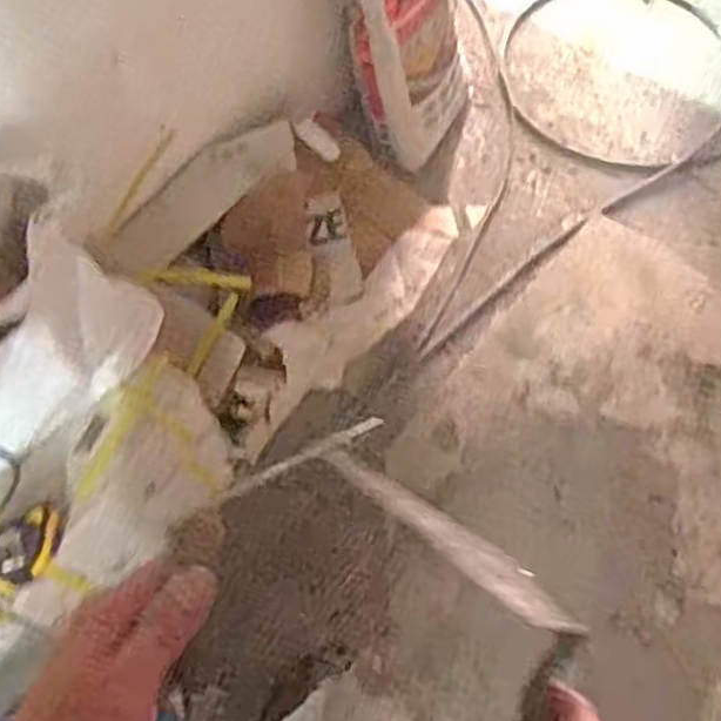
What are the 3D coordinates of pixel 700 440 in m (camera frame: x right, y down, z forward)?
(0.599, 0.136, 1.487)

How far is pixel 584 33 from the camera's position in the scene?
6.143 feet

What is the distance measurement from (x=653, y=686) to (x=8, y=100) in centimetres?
127.6

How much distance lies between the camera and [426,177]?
173.0 cm

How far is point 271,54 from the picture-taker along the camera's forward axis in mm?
1422

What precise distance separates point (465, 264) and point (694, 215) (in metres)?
0.512

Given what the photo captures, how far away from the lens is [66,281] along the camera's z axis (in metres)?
0.858

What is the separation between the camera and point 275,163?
1.393 meters

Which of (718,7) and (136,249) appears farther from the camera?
(718,7)

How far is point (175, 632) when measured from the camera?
0.435m

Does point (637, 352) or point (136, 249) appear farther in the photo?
point (637, 352)

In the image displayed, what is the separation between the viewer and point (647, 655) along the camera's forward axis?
1.411 meters

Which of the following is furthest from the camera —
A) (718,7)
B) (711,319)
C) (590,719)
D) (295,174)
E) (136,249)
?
(718,7)

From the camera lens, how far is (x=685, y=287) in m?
1.582

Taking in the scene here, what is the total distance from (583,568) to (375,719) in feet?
1.346

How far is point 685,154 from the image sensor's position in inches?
68.86

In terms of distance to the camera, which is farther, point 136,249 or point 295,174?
point 295,174

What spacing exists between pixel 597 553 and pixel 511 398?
291 mm

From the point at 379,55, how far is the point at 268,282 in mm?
453

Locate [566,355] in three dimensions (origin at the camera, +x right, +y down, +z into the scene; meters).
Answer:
(0.383, -0.014, 1.550)

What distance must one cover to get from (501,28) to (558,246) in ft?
1.958

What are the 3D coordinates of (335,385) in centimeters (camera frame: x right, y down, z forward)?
(-3.9, 3.4, 131.4)

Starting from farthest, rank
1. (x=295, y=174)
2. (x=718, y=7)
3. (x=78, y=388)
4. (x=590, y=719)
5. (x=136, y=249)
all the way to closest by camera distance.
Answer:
(x=718, y=7) → (x=295, y=174) → (x=136, y=249) → (x=78, y=388) → (x=590, y=719)
